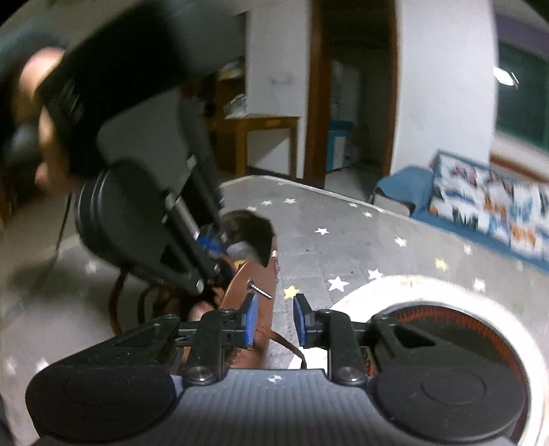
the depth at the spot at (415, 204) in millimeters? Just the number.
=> 1085
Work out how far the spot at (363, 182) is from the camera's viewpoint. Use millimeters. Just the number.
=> 3028
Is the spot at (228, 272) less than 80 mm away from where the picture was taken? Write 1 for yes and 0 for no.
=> 0
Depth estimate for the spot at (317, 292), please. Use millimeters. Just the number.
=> 293
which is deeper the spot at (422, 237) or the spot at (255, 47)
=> spot at (255, 47)
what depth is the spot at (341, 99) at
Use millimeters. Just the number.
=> 3363
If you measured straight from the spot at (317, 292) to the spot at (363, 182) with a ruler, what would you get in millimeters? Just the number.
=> 3036
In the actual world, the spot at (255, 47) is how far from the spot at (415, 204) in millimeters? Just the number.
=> 2401
